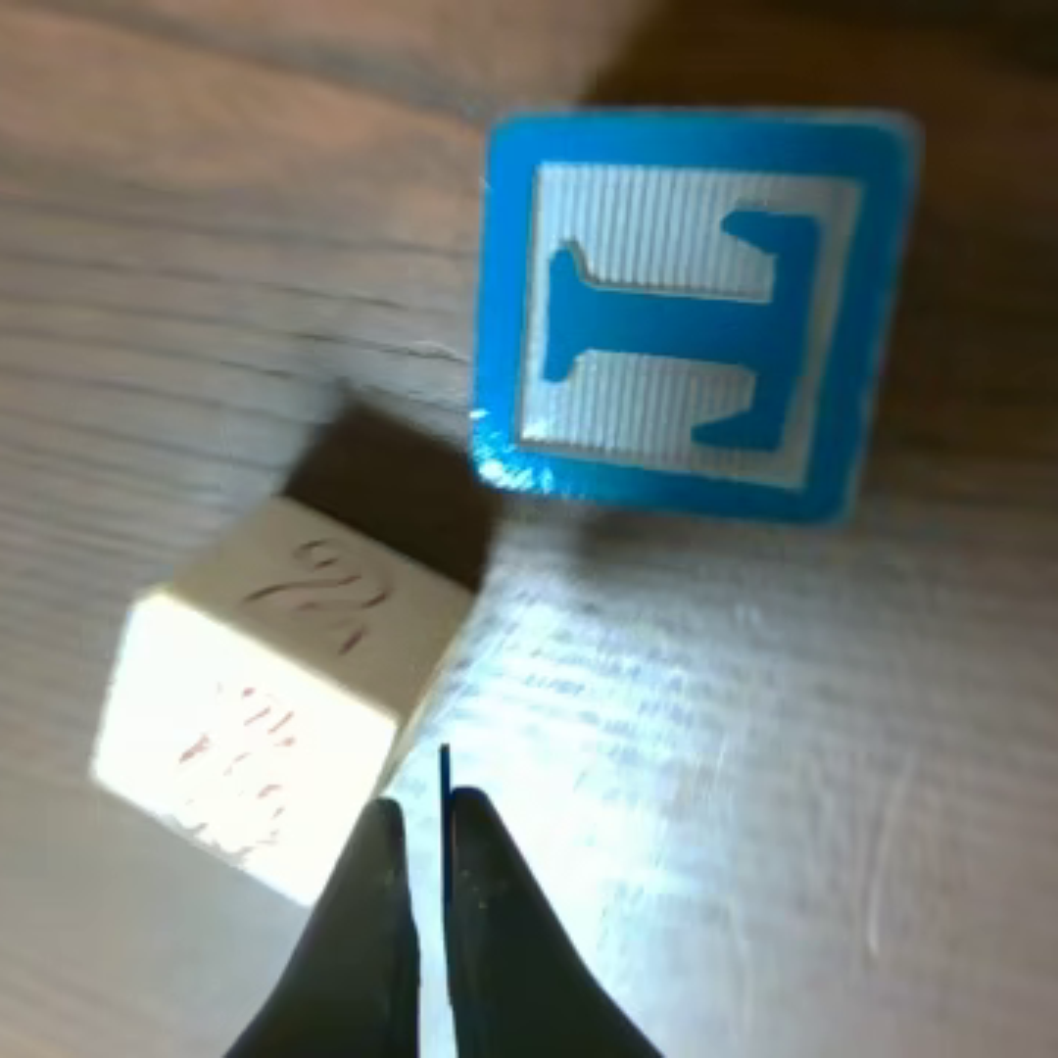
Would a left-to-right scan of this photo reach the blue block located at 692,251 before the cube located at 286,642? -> no
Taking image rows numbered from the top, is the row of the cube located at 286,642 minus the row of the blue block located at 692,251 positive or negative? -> positive
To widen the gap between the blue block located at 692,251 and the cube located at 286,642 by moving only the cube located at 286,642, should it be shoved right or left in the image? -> left
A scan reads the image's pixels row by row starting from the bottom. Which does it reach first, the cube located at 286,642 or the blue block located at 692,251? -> the cube
